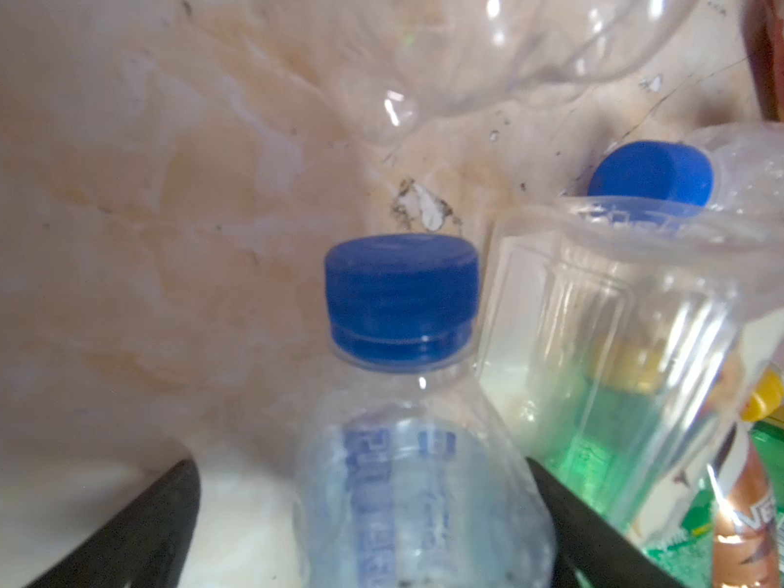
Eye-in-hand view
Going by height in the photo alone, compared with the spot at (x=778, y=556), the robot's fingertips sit higher.
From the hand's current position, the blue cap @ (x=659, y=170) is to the right.
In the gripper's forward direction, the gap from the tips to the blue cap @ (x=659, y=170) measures 0.058m.
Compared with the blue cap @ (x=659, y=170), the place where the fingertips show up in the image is lower.
